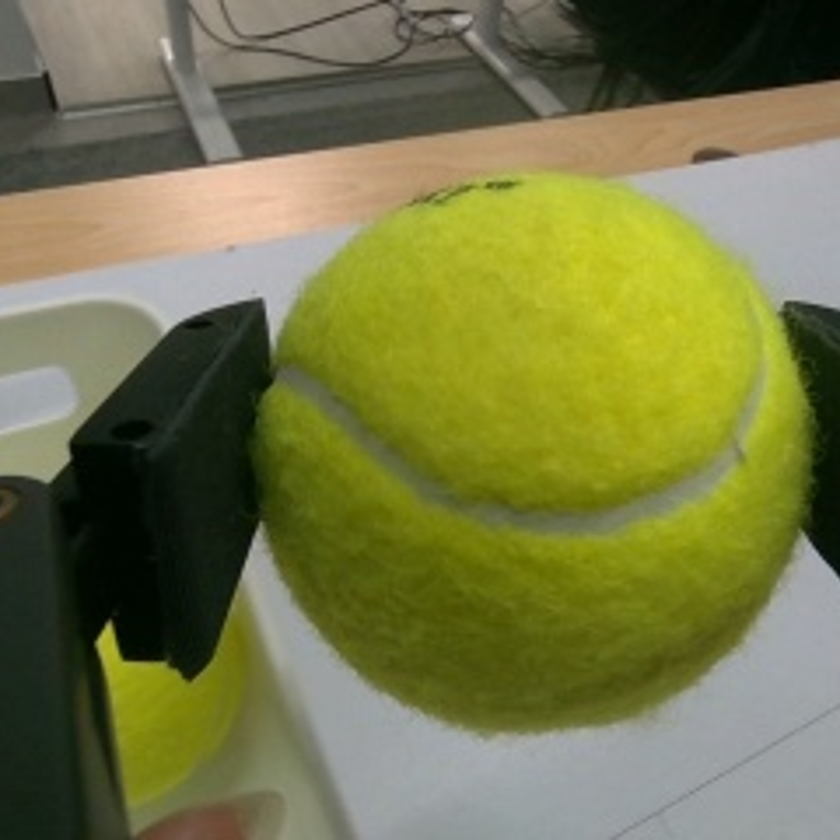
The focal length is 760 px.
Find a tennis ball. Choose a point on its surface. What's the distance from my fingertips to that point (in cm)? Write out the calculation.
Where the fingertips would meet: pixel (506, 387), depth ≈ 10.8 cm
Tennis ball: pixel (530, 446), depth ≈ 6.2 cm
Ahead = object depth - fingertip depth = 6.2 - 10.8 = -4.6 cm
Right of the fingertips ≈ 0.0 cm
Down from the fingertips ≈ 0.7 cm
Distance = √(ahead² + right² + down²) = √((-4.6)² + 0.0² + 0.7²) = 4.7 cm
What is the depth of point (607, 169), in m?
0.513
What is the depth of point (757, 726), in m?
0.256
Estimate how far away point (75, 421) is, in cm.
23.5
